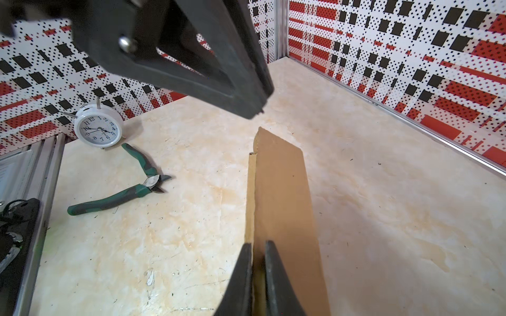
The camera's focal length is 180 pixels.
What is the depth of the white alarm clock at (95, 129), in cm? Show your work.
Real size ≈ 9.4 cm
Edges: (88, 144), (108, 106)
Size in the image = √((108 - 88)² + (144 - 106)²) = 43 px
Distance from the camera = focal length × real size / size in the image = 180 × 9.4 / 43 = 39.3 cm
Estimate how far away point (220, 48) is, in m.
0.07
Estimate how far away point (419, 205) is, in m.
0.28
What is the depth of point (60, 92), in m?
0.44
